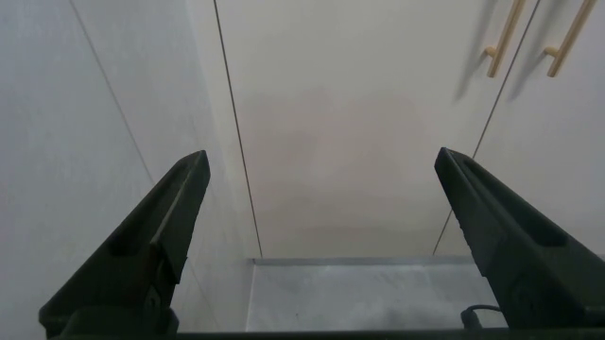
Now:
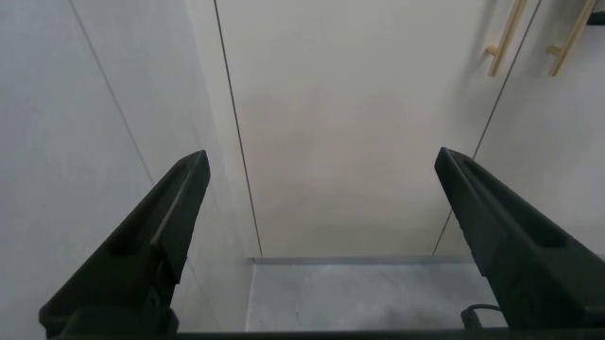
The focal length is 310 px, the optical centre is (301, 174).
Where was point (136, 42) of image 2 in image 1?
[136, 42]
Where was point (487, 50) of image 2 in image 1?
[485, 51]
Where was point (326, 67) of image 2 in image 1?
[326, 68]
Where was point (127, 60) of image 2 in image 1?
[127, 61]
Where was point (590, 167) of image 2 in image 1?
[589, 167]
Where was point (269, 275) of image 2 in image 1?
[269, 276]
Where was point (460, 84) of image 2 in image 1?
[459, 85]
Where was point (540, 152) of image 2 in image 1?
[539, 152]
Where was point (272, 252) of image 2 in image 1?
[272, 253]
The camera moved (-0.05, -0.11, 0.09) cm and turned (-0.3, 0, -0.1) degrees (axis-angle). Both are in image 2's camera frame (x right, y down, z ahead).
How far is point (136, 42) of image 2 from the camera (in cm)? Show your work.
Match in image 1: (136, 42)
Lens distortion: small
Corrected for the turn = (136, 42) rotated by (0.3, 0, 0.1) degrees = (136, 40)
Shift in y = 40 − 42 = -2 px, too small to triangulate
Depth ≈ 23.3 cm
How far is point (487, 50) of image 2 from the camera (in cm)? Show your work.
Match in image 1: (485, 51)
Lens distortion: small
Corrected for the turn = (485, 51) rotated by (0.3, 0, 0.1) degrees = (486, 49)
Shift in x = 486 − 487 = -1 px, too small to triangulate
Depth ≈ 39.0 cm
